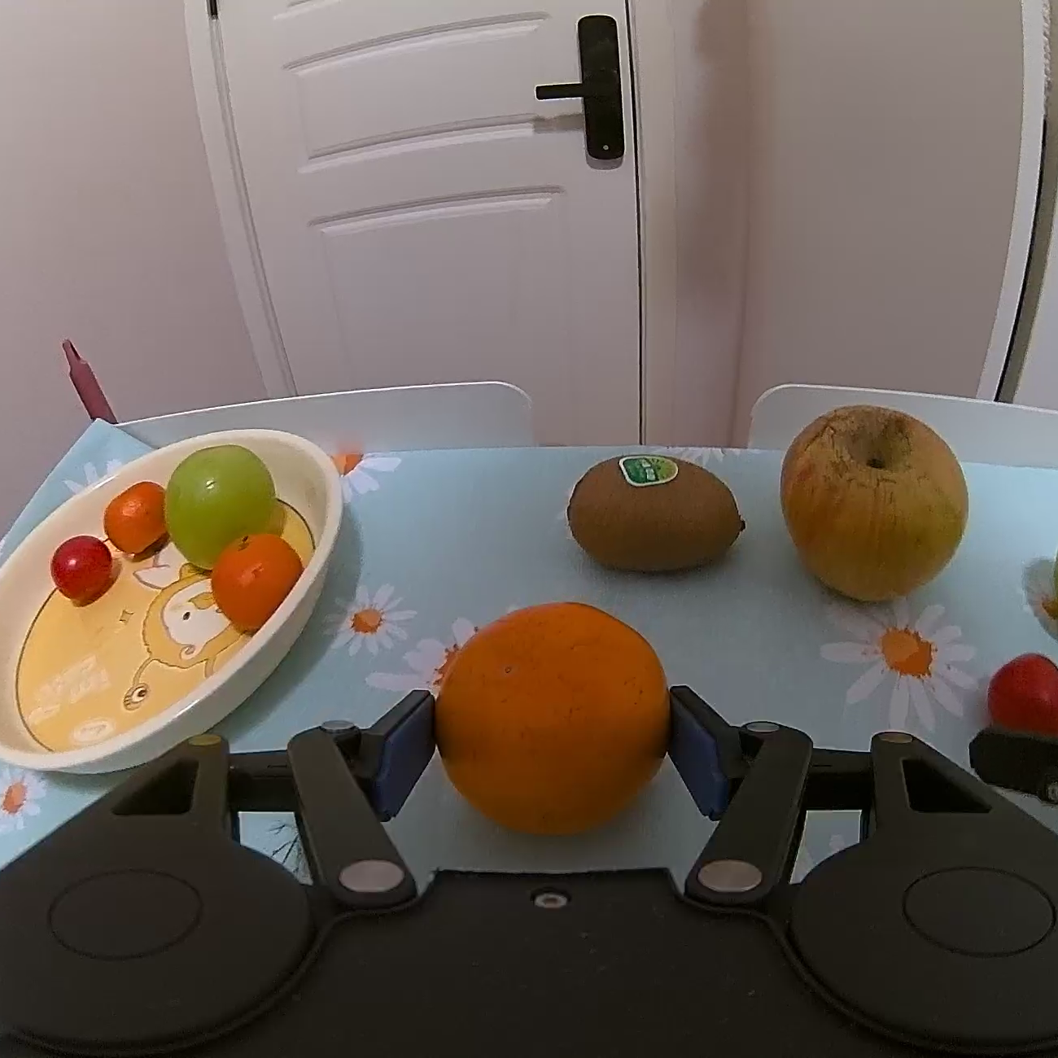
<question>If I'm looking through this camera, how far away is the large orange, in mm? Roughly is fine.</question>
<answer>126 millimetres.</answer>
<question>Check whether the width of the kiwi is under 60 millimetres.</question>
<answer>Yes.</answer>
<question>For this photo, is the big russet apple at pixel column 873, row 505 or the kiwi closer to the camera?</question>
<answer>The big russet apple.</answer>
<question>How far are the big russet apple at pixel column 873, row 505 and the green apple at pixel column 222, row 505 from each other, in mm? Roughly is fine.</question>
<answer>241 millimetres.</answer>
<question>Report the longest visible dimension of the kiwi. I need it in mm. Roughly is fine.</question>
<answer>65 millimetres.</answer>
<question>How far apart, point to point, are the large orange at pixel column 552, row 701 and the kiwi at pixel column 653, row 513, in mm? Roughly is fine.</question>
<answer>102 millimetres.</answer>
